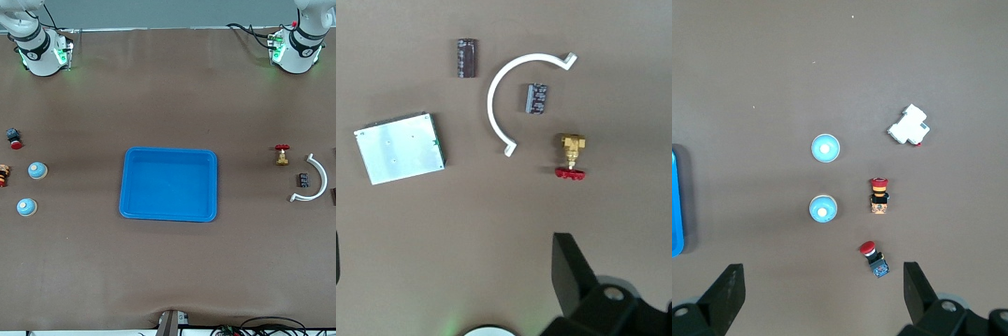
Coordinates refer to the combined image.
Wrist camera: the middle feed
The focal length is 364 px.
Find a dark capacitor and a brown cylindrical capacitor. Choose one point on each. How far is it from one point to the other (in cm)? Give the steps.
Dark capacitor: pixel (537, 97), depth ≈ 59.0 cm
Brown cylindrical capacitor: pixel (467, 58), depth ≈ 57.9 cm
Difference in the image plane ≈ 13.0 cm
Depth difference = 59.0 - 57.9 = 1.1 cm
Straight-line distance = sqrt(difference in the image plane^2 + depth difference^2) = sqrt(13.0^2 + 1.1^2) = 13.0 cm
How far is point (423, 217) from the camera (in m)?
0.67
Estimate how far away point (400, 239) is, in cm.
68.4
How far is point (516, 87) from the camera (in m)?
0.61
